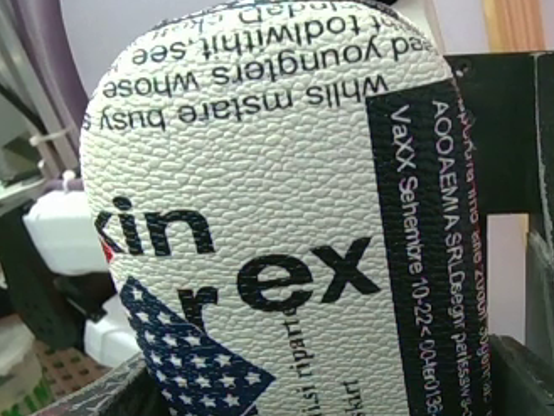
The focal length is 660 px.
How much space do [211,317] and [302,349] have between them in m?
0.015

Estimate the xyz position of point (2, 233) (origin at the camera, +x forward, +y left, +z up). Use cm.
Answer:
(49.9, 19.4, -1.9)

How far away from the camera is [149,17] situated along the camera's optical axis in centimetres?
67.6

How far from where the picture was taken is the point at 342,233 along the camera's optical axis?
0.322 ft

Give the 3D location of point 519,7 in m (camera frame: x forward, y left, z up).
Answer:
(0.496, -0.185, 0.153)

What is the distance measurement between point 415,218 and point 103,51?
0.649m

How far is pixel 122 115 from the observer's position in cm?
9.8

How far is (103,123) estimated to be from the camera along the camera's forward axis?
99 millimetres

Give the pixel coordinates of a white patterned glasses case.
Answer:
(288, 270)

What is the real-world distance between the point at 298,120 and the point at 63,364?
856mm

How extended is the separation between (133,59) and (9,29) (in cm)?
65.2

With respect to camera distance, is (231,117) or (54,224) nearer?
(231,117)

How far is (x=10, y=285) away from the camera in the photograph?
527mm

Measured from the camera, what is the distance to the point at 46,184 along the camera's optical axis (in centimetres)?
48.9

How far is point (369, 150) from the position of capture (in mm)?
94

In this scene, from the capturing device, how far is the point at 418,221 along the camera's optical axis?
0.097 meters

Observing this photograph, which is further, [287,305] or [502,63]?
[502,63]

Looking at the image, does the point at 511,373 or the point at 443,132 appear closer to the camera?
the point at 443,132
